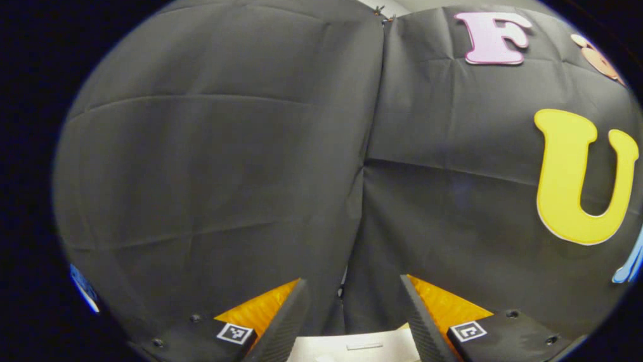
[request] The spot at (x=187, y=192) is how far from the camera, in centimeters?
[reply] 41.4 cm.
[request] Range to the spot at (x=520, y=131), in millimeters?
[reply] 282 mm.
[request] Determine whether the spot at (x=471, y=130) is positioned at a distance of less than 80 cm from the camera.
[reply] Yes.
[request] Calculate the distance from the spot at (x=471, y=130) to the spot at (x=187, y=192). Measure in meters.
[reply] 0.723 m.
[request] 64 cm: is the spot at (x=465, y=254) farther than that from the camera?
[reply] No.
